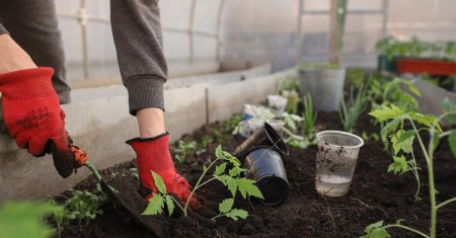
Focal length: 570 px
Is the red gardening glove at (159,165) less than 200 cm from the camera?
yep
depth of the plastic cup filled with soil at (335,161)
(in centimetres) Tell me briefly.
Close to 122.8 cm.
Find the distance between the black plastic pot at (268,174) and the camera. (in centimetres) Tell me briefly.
It's 117.3 cm away.
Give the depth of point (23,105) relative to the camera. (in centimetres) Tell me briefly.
Approximately 104.0 cm.
